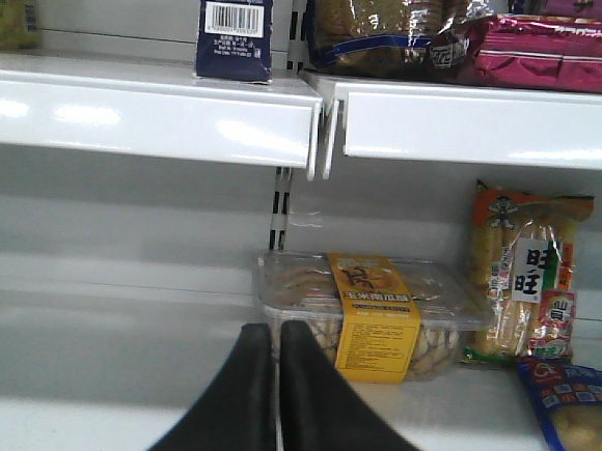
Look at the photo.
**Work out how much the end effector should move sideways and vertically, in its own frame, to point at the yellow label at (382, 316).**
right by 0.108 m and down by 0.177 m

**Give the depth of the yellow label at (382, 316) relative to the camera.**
about 0.486 m

